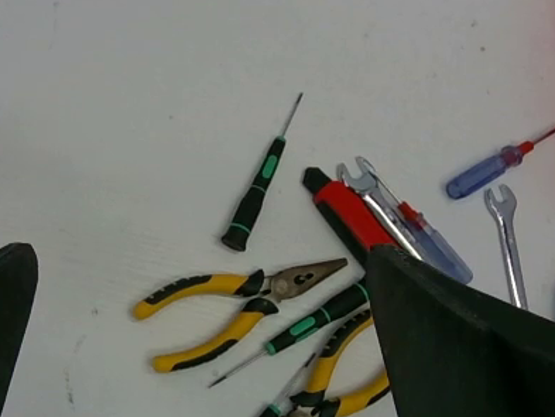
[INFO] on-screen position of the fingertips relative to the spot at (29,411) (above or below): Above
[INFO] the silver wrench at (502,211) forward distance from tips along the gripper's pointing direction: 21.1 cm
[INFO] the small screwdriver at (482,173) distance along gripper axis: 23.2 cm
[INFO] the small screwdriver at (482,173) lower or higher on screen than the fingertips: Higher
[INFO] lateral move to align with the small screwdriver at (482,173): Right: 23.1 cm
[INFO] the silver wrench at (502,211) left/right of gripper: Right
